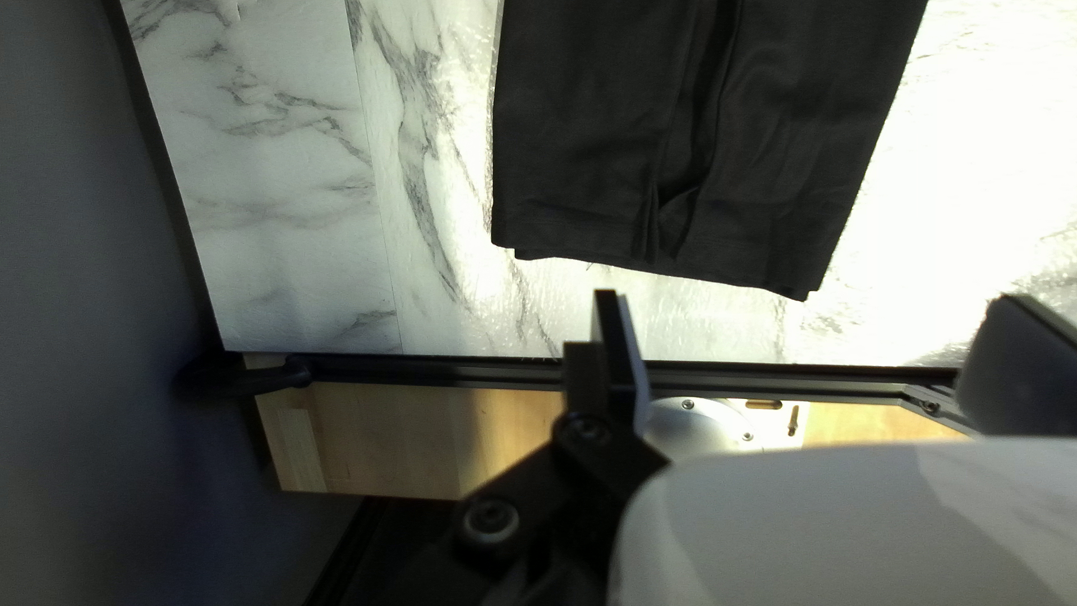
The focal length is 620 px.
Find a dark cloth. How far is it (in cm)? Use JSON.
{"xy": [690, 110], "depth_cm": 38.6}
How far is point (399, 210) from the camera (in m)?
0.449
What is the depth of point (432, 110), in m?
0.415
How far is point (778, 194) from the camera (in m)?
0.399
